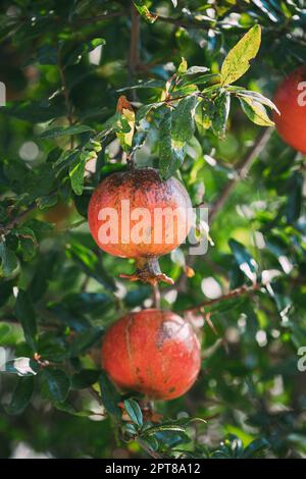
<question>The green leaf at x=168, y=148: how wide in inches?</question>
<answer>0.7</answer>
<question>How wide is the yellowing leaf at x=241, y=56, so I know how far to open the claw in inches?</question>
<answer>0.7</answer>
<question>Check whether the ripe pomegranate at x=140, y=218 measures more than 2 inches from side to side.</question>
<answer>yes</answer>
